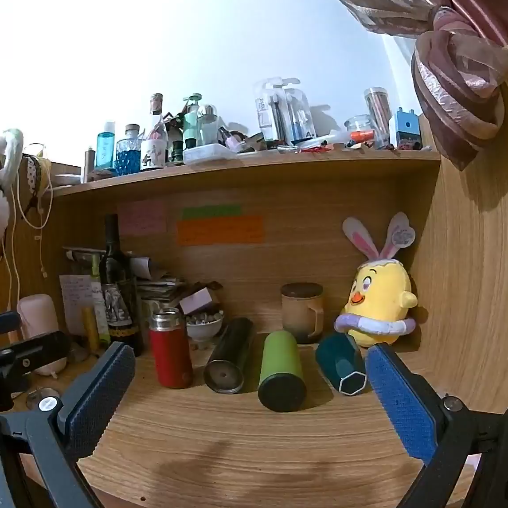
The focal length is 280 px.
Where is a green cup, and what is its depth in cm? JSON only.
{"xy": [281, 369], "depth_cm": 35.2}
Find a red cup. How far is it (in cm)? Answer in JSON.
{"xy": [170, 353], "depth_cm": 40.2}
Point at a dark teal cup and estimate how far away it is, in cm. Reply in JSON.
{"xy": [341, 364], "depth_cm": 37.3}
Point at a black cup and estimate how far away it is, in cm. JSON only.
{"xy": [230, 357], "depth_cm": 41.2}
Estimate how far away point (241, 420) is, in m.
0.334
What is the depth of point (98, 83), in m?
0.623
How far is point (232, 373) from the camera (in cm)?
40.3
